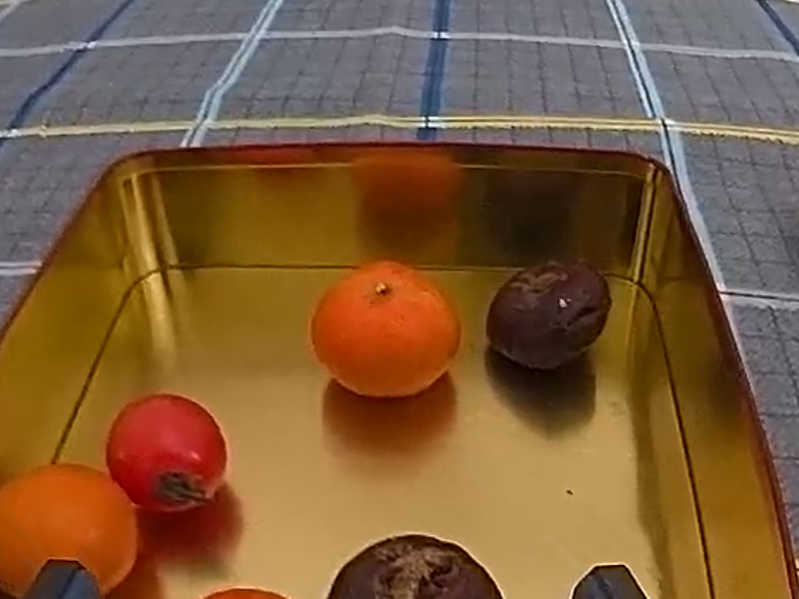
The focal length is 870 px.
measured depth of the red tomato-like fruit at 166,446:
207 millimetres
the red tomato-like fruit at 166,446 est. width:
30 millimetres
